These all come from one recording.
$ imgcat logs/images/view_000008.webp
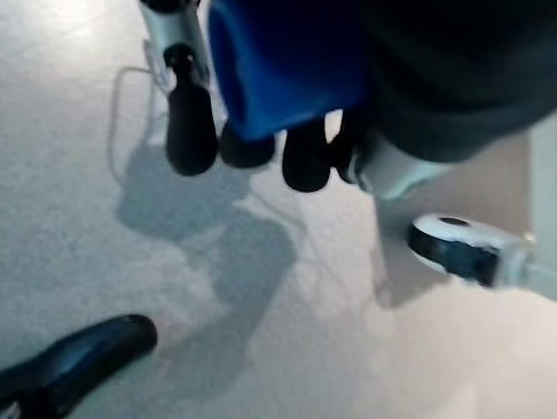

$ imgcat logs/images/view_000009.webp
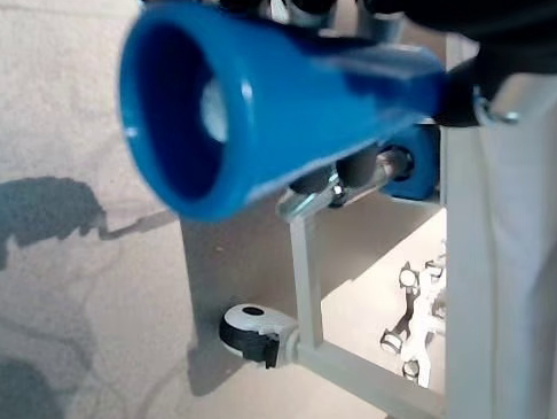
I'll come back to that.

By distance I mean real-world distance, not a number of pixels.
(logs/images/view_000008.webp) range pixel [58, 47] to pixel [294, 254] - 353 mm.
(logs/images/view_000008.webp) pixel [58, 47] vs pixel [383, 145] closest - Pixel [383, 145].
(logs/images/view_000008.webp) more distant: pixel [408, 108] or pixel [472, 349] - Pixel [472, 349].
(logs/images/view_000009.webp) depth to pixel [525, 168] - 193 mm.
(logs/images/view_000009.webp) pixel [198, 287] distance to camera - 644 mm.
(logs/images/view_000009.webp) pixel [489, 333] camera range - 233 mm.
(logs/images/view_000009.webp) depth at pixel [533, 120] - 185 mm.
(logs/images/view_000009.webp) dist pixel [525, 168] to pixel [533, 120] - 25 mm.
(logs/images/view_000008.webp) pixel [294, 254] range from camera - 503 mm.
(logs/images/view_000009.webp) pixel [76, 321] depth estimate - 512 mm.
